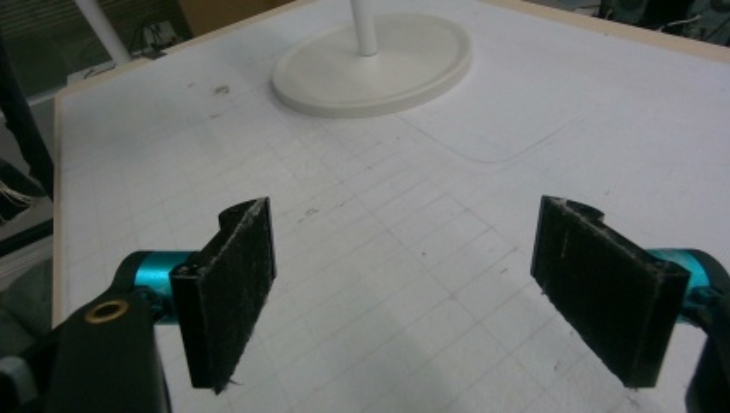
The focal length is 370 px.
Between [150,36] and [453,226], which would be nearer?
[453,226]

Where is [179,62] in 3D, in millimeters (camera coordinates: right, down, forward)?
(-245, -192, 494)

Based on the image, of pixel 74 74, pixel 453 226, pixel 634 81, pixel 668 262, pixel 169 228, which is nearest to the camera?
pixel 668 262

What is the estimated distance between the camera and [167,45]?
2.034 metres

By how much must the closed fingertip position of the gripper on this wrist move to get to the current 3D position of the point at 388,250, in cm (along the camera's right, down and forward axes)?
(0.5, 1.7, 10.7)

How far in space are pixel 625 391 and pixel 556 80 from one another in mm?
255

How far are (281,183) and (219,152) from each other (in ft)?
0.271

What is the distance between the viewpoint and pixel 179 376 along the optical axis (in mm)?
186

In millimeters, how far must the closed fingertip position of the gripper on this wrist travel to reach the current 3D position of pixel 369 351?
91

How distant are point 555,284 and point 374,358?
0.350 ft

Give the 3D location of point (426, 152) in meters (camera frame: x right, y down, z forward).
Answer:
(0.046, -0.040, 0.277)

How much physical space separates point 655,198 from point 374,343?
18.0cm

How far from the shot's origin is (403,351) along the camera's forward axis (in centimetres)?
17.6

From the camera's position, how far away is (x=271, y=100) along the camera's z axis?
375 millimetres

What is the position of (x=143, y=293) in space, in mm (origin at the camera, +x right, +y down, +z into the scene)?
(-41, 16, 68)

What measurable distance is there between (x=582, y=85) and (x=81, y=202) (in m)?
0.424

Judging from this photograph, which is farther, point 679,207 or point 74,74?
point 74,74

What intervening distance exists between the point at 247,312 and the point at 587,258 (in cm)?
7.7

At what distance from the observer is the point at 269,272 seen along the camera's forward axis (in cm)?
10.4

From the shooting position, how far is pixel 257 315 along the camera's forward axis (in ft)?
0.299

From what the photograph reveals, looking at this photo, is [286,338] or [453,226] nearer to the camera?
[286,338]

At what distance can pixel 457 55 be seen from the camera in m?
0.353

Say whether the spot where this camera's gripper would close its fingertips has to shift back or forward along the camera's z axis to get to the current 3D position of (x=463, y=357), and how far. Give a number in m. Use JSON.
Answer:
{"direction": "forward", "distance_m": 0.057}

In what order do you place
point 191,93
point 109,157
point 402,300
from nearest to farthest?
point 402,300 < point 109,157 < point 191,93

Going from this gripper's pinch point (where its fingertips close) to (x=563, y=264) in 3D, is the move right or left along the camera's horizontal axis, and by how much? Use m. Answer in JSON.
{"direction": "right", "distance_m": 0.040}

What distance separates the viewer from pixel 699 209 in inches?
8.01

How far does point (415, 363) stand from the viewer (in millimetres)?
171
